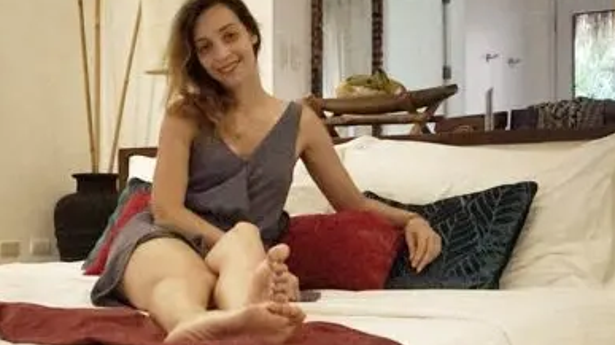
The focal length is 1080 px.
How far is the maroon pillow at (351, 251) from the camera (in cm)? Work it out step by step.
Endpoints: (285, 241), (404, 241)
Physical size ~ 29.2 cm
Size in pixels = 404 - 285 = 119 px
Distance = focal length * physical size / size in pixels = 1080 * 29.2 / 119 = 265.0 cm
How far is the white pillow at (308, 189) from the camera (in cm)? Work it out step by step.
Endpoints: (298, 159), (333, 212)
Physical size ~ 18.2 cm
Size in pixels = sqrt((333 - 298)**2 + (212 - 159)**2) = 64 px
Distance = focal length * physical size / size in pixels = 1080 * 18.2 / 64 = 307.1 cm
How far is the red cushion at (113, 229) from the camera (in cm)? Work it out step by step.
Endpoints: (145, 186), (83, 274)
Physical size ~ 29.9 cm
Size in pixels = sqrt((145 - 83)**2 + (274 - 186)**2) = 108 px
Distance = focal length * physical size / size in pixels = 1080 * 29.9 / 108 = 299.0 cm
